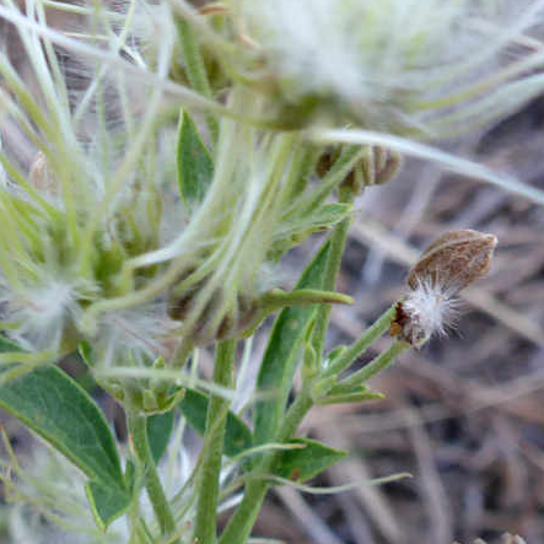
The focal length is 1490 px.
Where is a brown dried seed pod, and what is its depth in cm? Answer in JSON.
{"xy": [453, 262], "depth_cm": 17.3}
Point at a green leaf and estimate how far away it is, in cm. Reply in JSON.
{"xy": [52, 416], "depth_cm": 17.9}
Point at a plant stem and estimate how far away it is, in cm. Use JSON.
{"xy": [260, 484], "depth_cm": 19.0}
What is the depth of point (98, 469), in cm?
18.1
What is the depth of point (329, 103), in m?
0.146
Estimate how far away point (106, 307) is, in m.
0.157
